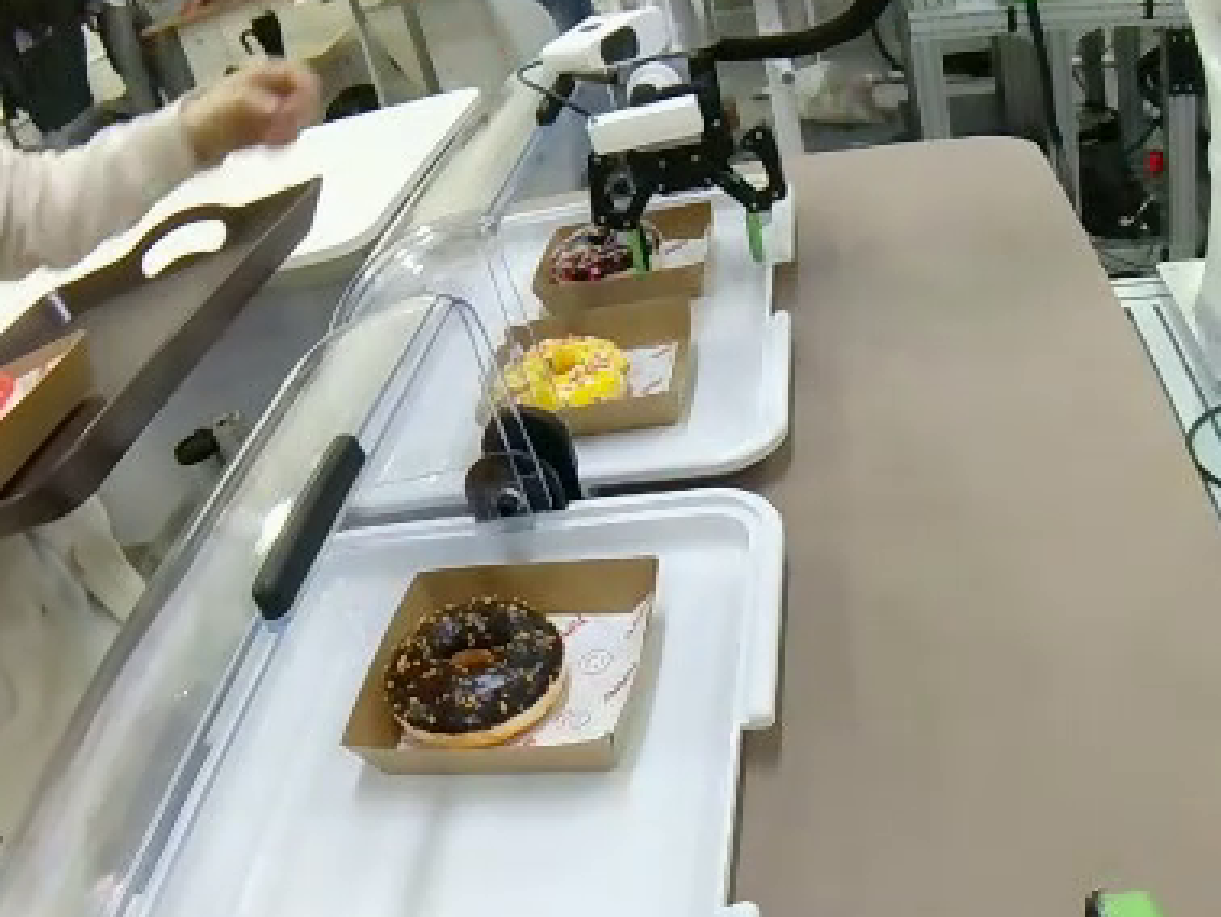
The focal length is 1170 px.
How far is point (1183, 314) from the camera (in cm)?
101.7
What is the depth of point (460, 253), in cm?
61.7
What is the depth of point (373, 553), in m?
0.697
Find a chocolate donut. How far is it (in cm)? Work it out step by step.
Position in the image: (476, 673)
Endpoints: (386, 673), (563, 673)
Apparent size = 563 - 386 = 177 px
Physical size ~ 9.2 cm
Depth = focal length * physical size / apparent size = 1170 * 9.2 / 177 = 60.8 cm
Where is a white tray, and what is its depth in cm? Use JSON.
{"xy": [576, 915], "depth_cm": 48.7}
